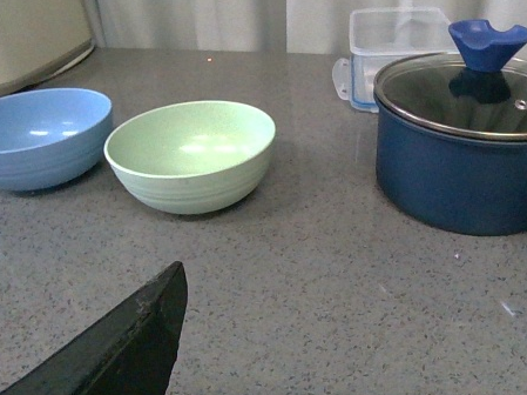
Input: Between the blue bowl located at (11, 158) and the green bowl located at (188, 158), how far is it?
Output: 5.4 in
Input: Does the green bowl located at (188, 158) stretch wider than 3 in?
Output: yes
